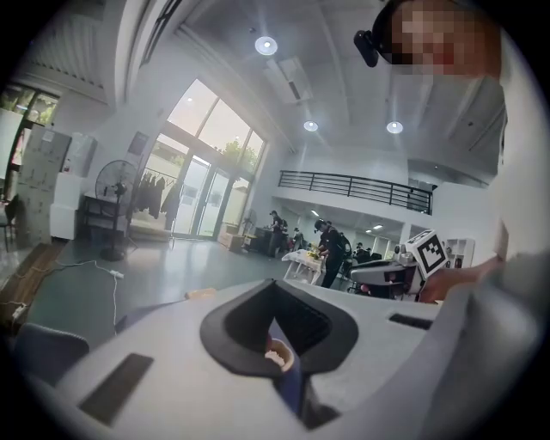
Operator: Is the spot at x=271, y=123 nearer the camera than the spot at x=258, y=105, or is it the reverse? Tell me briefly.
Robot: Should be the spot at x=258, y=105.
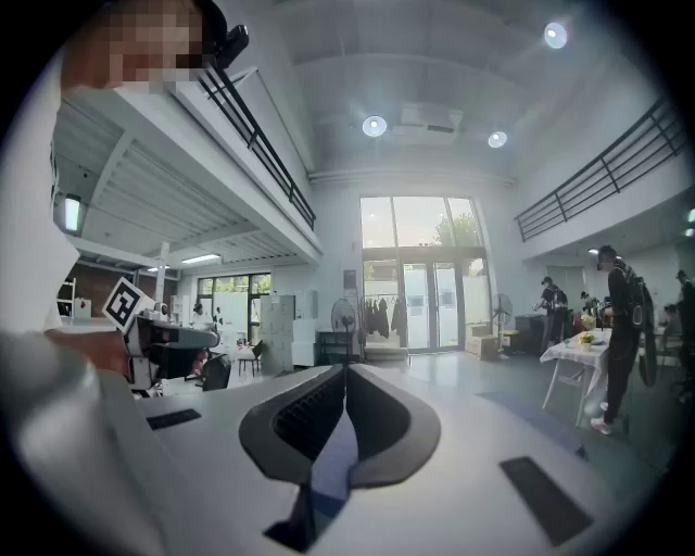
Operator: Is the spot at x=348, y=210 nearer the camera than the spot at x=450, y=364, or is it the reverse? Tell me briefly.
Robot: Should be the spot at x=450, y=364.
